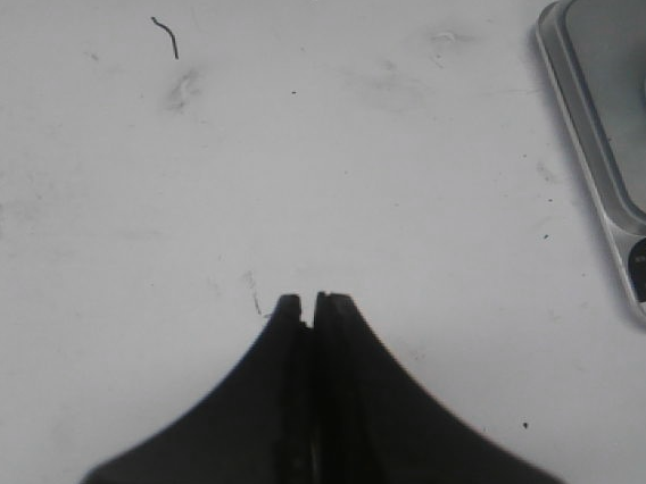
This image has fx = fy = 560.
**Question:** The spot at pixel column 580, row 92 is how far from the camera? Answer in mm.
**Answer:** 309

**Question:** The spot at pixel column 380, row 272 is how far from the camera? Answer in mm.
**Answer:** 321

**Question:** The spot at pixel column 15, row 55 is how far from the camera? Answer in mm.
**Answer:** 349

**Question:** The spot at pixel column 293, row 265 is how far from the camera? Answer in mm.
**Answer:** 321

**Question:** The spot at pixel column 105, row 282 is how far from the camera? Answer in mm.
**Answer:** 316

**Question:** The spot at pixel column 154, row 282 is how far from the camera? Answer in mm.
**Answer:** 317

